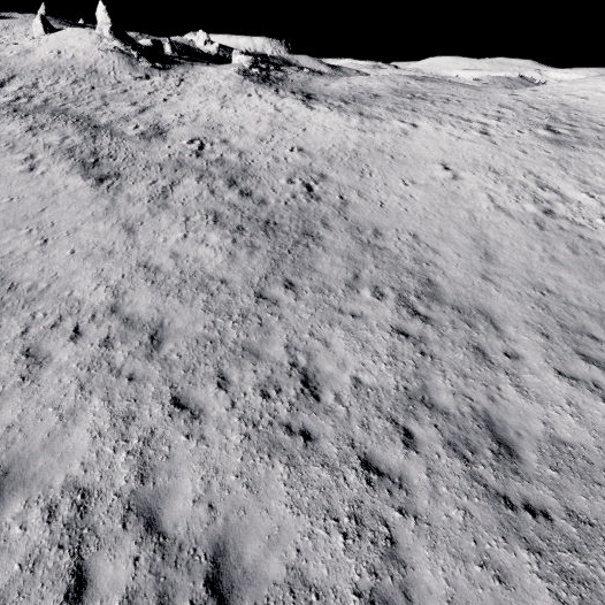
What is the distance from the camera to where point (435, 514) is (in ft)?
19.9

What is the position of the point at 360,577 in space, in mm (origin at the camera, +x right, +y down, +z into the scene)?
(856, 4052, 5268)

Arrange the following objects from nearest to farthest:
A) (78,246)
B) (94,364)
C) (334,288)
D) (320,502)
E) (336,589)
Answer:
(336,589) < (320,502) < (94,364) < (334,288) < (78,246)

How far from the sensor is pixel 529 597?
16.9ft

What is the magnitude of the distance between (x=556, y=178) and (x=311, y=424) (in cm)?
2003

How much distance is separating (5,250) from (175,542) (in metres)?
11.6

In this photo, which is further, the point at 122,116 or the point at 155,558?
the point at 122,116

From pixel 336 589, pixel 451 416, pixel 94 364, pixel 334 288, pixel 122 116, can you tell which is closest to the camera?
pixel 336 589

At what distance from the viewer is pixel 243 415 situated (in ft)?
24.7

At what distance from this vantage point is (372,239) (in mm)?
13894

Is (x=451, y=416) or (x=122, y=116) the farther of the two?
(x=122, y=116)

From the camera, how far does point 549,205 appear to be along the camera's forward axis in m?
17.2

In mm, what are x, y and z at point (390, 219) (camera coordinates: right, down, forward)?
(3643, -3420, 15279)

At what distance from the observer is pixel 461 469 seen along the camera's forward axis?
267 inches

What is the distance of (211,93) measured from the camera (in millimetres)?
32162

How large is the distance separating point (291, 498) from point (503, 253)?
469 inches

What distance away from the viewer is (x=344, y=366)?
8.84 meters

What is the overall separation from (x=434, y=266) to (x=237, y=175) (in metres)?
10.4

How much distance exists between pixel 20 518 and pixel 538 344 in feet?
38.7

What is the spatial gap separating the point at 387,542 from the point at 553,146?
85.5 ft

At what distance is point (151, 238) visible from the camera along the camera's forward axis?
13102mm

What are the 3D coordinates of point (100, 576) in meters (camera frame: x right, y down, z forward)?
(-2.88, 3.92, 5.16)

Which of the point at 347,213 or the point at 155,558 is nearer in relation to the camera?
the point at 155,558
